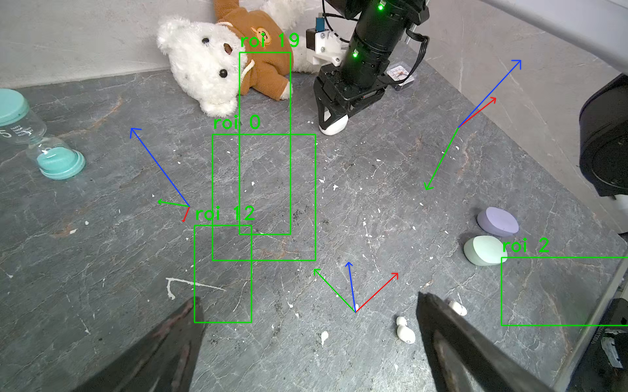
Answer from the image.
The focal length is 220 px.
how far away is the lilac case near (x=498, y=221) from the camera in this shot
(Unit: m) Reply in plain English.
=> The estimated depth of the lilac case near (x=498, y=221) from the camera is 0.369m.
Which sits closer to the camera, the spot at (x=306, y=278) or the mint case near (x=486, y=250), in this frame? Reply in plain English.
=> Looking at the spot at (x=306, y=278) and the mint case near (x=486, y=250), the camera sits closer to the spot at (x=306, y=278).
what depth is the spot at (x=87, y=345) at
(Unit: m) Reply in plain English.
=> Along the camera's viewing axis, the spot at (x=87, y=345) is 0.217m out.
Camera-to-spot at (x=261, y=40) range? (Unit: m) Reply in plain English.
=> The photo places the spot at (x=261, y=40) at a depth of 0.396m.
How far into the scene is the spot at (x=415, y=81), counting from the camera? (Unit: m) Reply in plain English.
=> In camera coordinates, the spot at (x=415, y=81) has a depth of 0.594m.
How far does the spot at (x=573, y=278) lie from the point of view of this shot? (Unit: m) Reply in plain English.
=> In this image, the depth of the spot at (x=573, y=278) is roughly 0.370m.
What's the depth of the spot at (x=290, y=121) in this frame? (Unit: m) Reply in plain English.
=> The camera is separated from the spot at (x=290, y=121) by 0.425m.
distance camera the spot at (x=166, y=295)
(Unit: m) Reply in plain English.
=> Measured from the camera, the spot at (x=166, y=295) is 0.249m away.
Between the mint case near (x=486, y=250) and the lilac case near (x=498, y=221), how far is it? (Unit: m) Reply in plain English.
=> The direct distance between the lilac case near (x=498, y=221) and the mint case near (x=486, y=250) works out to 0.069m.
